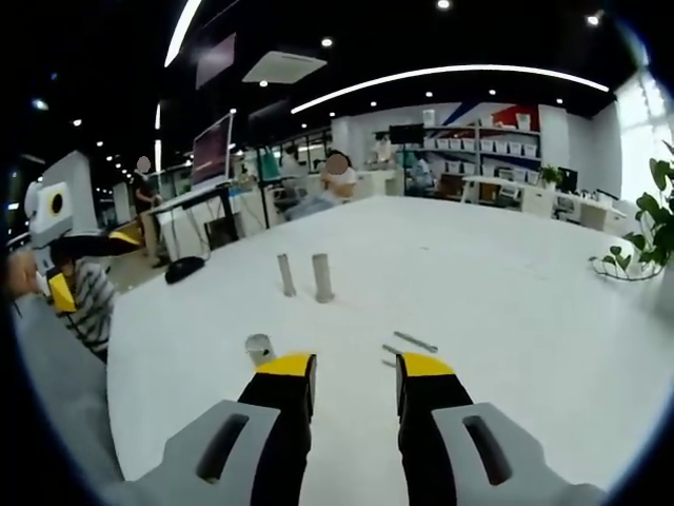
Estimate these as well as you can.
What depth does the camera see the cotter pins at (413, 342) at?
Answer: roughly 21.6 cm
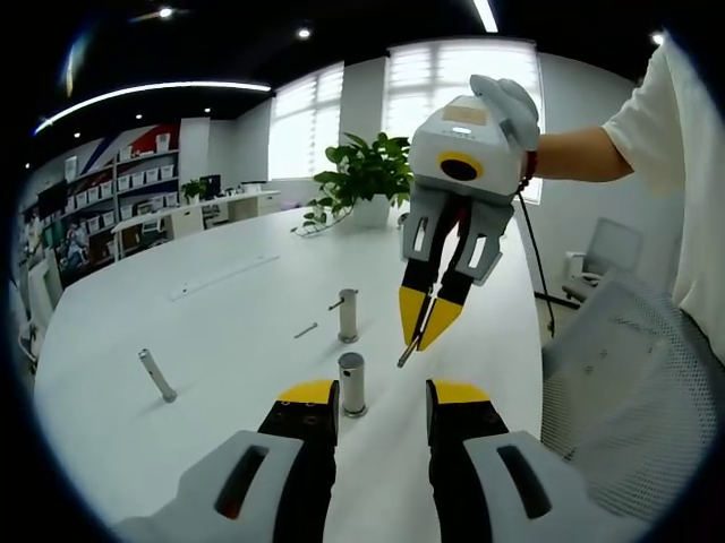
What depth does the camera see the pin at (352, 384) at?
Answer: roughly 16.9 cm
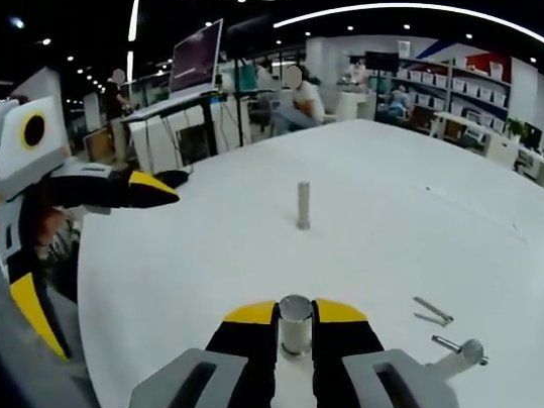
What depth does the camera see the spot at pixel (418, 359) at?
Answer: roughly 11.2 cm
